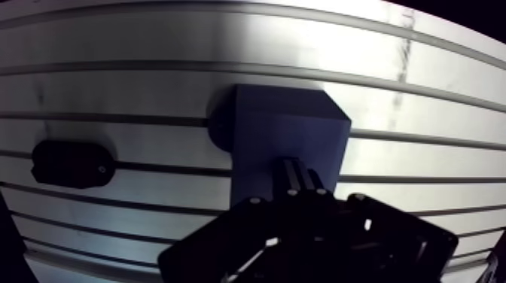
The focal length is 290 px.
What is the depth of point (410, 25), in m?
0.207
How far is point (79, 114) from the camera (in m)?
0.251
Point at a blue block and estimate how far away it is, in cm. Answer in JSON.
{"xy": [292, 124], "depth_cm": 17.5}
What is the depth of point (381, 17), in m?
0.206
